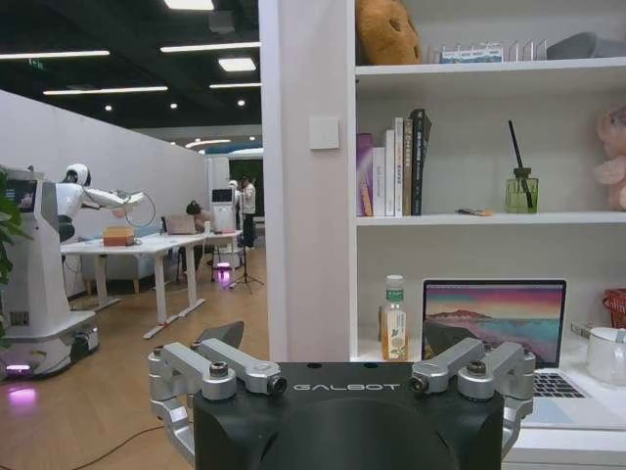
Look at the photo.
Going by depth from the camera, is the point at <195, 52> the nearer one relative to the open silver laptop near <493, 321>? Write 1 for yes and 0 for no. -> 0
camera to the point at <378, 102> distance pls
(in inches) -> 43.2 in
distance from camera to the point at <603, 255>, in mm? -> 1119 mm
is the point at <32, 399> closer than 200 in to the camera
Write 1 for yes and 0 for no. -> 1
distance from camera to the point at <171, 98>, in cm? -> 638.4 cm
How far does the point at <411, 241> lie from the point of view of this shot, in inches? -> 45.1 in
